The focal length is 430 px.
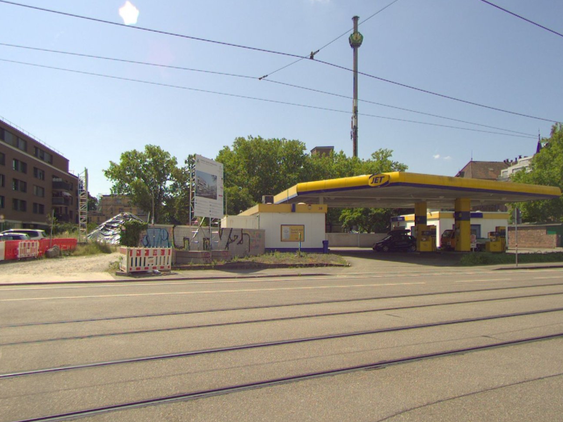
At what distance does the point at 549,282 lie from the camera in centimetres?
1505

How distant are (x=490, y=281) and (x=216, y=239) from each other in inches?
533

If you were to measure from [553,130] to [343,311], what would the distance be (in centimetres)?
7601

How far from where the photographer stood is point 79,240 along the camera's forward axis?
31.4 meters

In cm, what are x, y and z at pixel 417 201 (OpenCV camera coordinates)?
(1381, -90, 4577)

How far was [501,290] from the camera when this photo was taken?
41.5 feet

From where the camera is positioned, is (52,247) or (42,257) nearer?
(42,257)

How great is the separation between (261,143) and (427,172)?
46938mm

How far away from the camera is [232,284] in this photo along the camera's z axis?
13073 millimetres

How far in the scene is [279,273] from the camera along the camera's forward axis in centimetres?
1858

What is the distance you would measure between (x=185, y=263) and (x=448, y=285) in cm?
1127

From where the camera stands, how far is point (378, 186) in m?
33.2

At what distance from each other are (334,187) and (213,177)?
11.9m

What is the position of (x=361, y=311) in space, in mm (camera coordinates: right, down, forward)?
(1523, 1888, 8465)

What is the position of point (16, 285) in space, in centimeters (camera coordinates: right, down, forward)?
(-826, 221, 1249)

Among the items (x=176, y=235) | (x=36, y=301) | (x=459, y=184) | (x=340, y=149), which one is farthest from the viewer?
(x=340, y=149)

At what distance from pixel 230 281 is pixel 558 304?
869cm

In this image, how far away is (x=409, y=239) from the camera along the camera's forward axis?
4307 centimetres

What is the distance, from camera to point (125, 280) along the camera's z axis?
1443 cm

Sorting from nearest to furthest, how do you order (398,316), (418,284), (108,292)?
(398,316) → (108,292) → (418,284)

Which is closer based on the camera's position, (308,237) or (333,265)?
(333,265)

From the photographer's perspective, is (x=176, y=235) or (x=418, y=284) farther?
(x=176, y=235)

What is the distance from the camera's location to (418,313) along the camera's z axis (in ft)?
28.0
